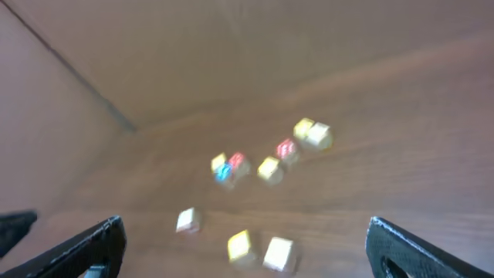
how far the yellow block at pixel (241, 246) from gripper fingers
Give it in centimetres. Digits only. 28.0
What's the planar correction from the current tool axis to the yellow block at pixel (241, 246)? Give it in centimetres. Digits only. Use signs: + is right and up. -0.6, -21.2
